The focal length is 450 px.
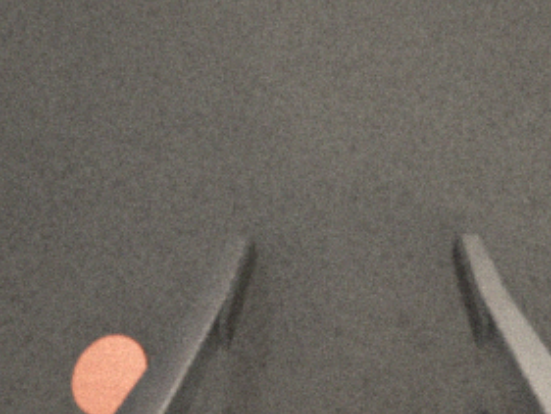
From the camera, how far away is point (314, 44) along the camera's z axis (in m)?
0.183

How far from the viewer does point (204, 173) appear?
18.3 centimetres

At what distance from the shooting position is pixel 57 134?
19.8cm

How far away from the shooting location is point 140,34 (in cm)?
19.9

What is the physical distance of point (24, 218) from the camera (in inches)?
7.65

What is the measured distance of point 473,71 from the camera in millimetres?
167

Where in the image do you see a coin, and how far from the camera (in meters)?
(108, 373), 0.176 meters
